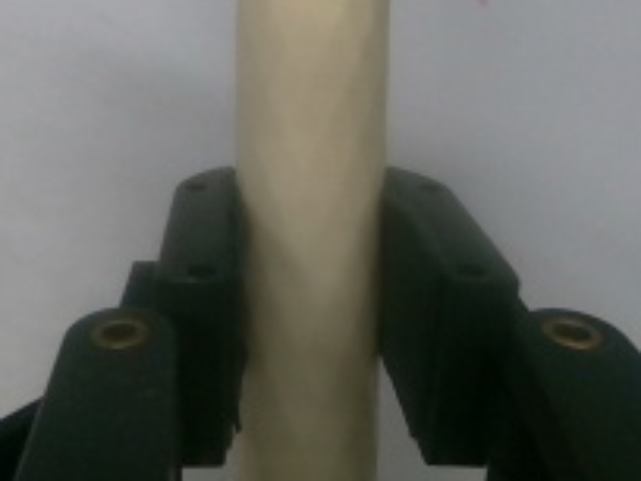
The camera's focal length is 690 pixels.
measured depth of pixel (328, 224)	9.1 centimeters
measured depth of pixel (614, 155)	17.2 centimeters
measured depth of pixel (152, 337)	7.1 centimeters
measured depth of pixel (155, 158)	16.2 centimeters
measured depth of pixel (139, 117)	16.6 centimeters
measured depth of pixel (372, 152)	9.3 centimeters
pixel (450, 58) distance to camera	17.9 centimeters
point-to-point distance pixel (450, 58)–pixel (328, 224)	10.4 centimeters
